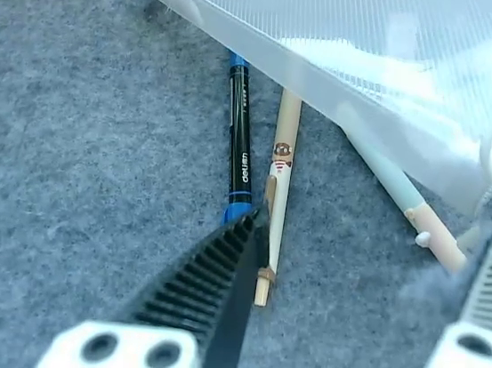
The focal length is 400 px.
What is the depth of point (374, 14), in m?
0.216
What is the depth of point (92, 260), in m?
0.194
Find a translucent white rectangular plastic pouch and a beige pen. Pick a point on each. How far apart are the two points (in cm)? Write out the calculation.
Translucent white rectangular plastic pouch: at (415, 43), depth: about 20.5 cm
Beige pen: at (289, 112), depth: about 21.0 cm
Difference in the image plane: about 7.3 cm
Depth difference = 21.0 - 20.5 = 0.5 cm
Distance = sqrt(difference in the image plane^2 + depth difference^2) = sqrt(7.3^2 + 0.5^2) = 7.3 cm
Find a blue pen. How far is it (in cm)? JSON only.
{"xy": [239, 127], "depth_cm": 20.8}
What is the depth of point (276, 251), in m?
0.190
